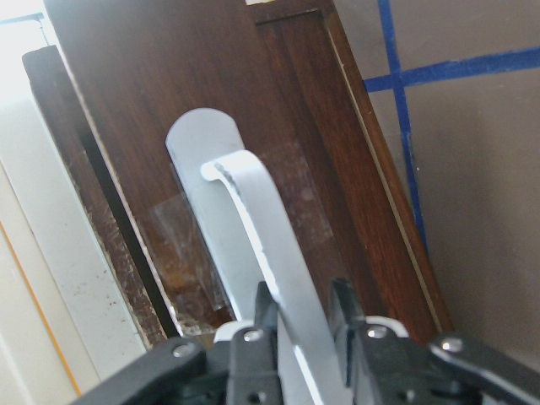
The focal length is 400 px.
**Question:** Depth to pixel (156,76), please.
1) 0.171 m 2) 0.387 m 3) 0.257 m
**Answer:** 1

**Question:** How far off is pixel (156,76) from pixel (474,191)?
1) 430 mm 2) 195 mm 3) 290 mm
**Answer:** 2

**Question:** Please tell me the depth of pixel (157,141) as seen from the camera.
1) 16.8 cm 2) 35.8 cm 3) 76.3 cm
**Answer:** 1

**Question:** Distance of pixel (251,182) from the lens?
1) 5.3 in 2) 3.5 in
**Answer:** 1

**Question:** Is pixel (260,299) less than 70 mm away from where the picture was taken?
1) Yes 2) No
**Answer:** 2

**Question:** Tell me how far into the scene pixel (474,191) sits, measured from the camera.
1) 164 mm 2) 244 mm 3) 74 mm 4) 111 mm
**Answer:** 2

